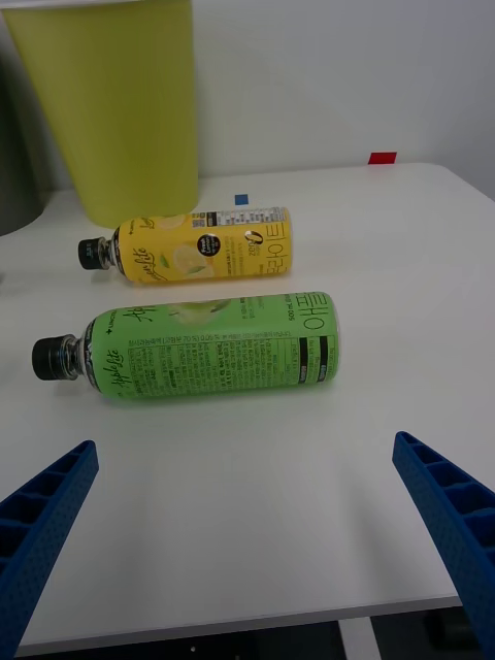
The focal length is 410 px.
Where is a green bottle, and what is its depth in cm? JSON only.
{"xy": [284, 340], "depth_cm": 25.4}
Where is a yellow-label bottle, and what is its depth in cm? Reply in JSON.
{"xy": [255, 241], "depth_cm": 37.1}
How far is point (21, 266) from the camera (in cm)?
45.7
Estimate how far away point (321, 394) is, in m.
0.288
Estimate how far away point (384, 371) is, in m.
0.302
